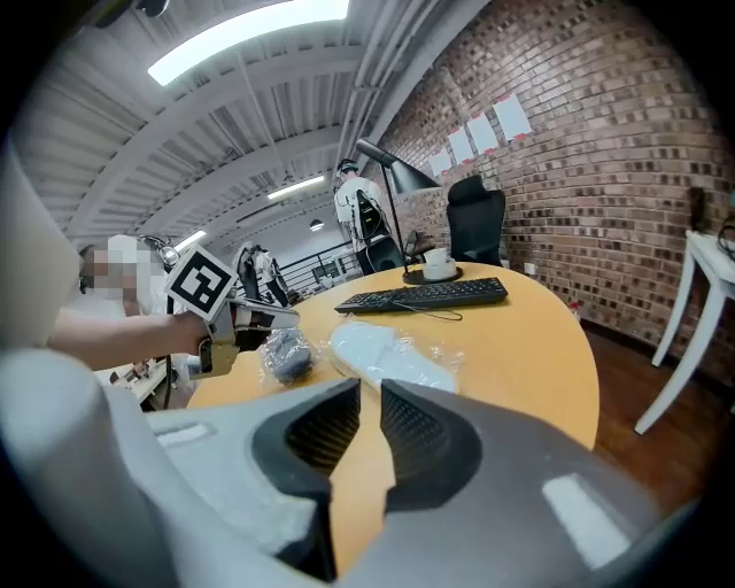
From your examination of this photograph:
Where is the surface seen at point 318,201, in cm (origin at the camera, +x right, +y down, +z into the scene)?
(-141.4, -259.5, 444.2)

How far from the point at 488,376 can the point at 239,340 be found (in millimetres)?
357

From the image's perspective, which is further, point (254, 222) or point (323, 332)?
point (254, 222)

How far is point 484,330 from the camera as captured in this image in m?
0.263

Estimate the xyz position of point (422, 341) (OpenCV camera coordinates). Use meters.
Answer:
(0.094, 0.085, 0.298)

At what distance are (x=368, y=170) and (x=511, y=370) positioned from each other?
13.371 ft

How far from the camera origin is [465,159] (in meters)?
1.225

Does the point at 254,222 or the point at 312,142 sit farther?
the point at 254,222

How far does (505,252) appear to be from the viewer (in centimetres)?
128.9

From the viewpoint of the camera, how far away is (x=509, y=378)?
0.549ft

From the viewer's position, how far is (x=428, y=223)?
7.232 feet

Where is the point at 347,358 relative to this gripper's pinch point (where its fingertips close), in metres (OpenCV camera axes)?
(-0.028, 0.053, 0.166)

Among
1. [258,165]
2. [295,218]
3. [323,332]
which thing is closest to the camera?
[323,332]

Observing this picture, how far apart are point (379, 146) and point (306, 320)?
3173 mm

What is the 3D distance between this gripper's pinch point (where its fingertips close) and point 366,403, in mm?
145

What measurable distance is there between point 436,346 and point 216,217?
18.105 ft

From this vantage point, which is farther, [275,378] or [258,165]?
[258,165]

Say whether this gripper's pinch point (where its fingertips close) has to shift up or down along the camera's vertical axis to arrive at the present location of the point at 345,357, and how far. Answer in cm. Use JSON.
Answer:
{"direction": "down", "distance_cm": 5.3}

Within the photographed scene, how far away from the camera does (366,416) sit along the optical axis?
195 mm

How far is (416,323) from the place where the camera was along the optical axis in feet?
1.177

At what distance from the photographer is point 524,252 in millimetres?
1113

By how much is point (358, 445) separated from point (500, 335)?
0.838 feet

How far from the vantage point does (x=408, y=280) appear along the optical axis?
0.592 meters

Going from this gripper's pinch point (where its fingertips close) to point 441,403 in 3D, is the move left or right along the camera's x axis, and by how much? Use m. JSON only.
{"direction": "right", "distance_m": 0.041}

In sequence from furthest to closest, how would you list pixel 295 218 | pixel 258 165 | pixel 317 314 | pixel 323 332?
1. pixel 295 218
2. pixel 258 165
3. pixel 317 314
4. pixel 323 332

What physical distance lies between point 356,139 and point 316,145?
0.691m

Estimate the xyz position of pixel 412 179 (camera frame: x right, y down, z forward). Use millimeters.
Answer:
(123, -324, 433)
